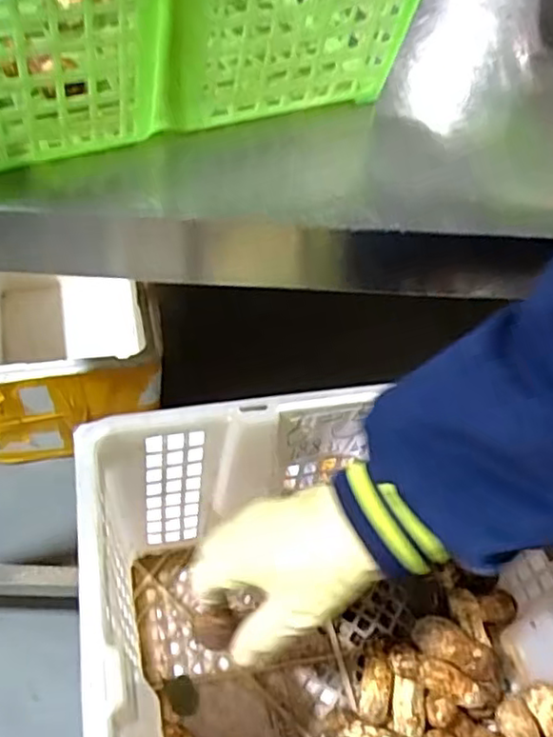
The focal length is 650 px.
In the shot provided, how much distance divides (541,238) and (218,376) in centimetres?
38.8

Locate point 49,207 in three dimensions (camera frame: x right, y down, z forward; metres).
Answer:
(-0.126, -0.088, 0.347)

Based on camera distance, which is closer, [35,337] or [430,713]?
[430,713]

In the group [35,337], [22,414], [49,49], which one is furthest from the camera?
[35,337]

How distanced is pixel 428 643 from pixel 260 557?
18.2 centimetres

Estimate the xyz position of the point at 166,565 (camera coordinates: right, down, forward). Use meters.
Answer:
(-0.092, 0.162, 0.518)

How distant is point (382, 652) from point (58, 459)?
730mm

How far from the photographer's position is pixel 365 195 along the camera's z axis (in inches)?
15.49

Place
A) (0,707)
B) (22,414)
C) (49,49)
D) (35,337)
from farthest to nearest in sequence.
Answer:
1. (35,337)
2. (22,414)
3. (0,707)
4. (49,49)

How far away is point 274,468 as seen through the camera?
18.67 inches

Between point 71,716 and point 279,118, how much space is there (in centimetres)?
79.1

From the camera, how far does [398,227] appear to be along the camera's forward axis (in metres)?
0.381

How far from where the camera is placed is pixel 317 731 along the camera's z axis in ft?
1.500

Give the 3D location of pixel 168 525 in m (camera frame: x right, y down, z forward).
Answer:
(-0.086, 0.124, 0.497)

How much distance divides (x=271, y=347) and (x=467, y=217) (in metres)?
0.330

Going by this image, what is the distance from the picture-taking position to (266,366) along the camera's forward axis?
0.708 metres

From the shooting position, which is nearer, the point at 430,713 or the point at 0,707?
the point at 430,713

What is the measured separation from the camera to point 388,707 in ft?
1.508

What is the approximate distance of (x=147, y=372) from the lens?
3.127 ft

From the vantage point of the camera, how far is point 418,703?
0.462 m

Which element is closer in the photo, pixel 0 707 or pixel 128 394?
pixel 0 707

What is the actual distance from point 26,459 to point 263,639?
77.2 centimetres

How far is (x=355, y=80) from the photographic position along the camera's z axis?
0.421 meters
